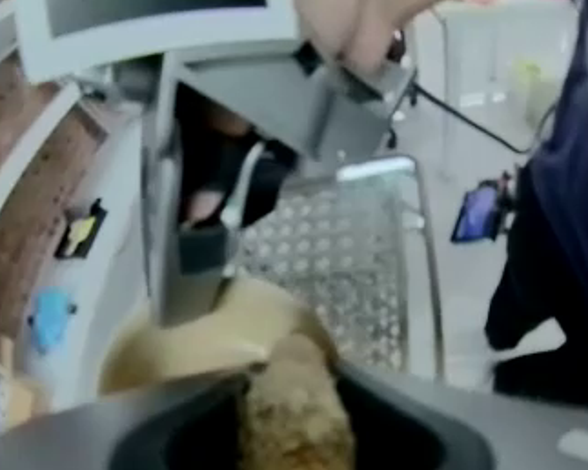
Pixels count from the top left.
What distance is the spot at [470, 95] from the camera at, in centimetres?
approx. 146.0 centimetres
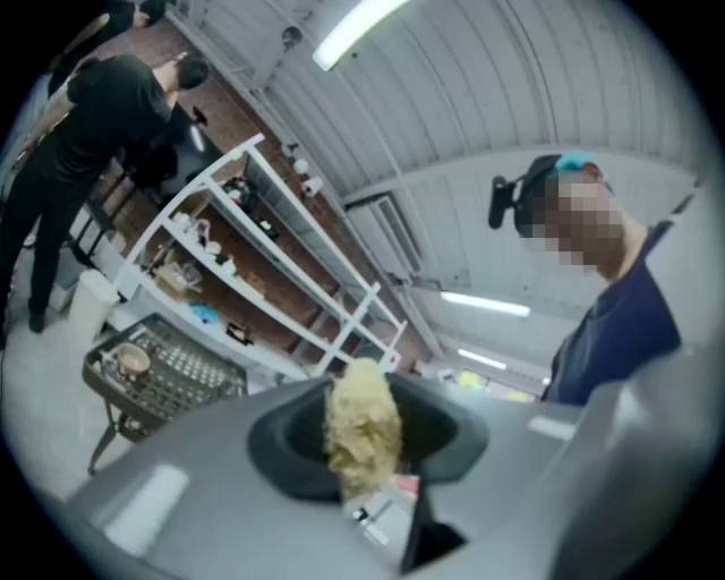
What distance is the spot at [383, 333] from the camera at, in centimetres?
approx. 292.4 centimetres
